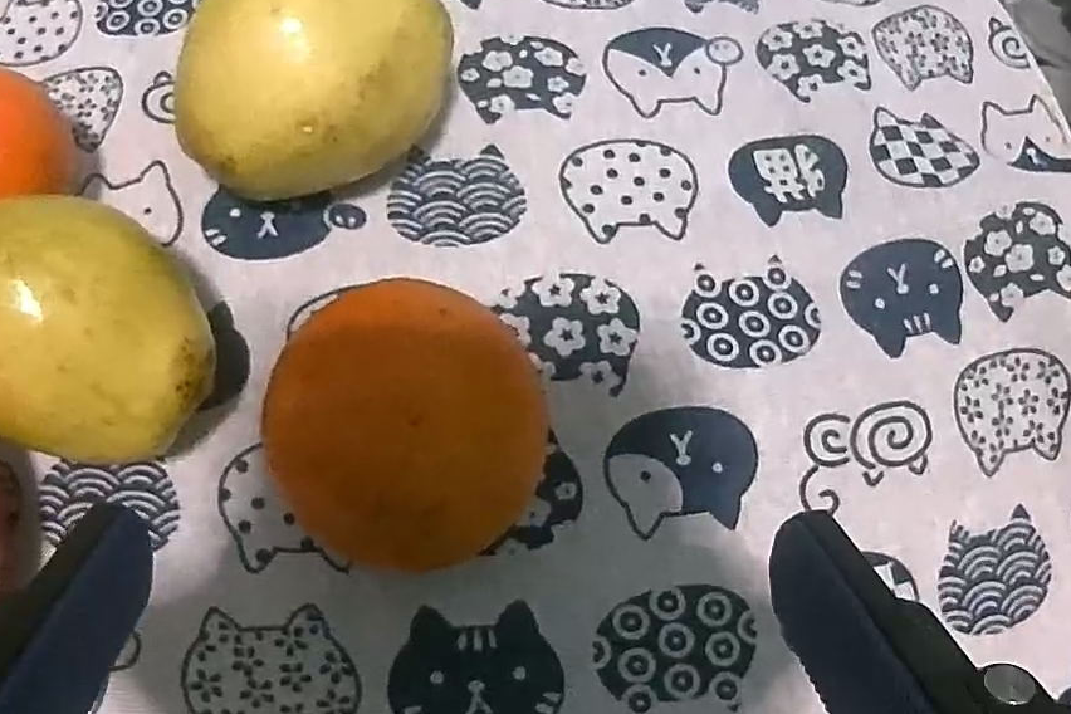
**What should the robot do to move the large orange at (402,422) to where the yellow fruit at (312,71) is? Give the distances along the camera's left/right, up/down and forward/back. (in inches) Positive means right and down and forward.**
[-1.0, -3.1, +1.2]

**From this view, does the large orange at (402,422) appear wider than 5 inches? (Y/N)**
N

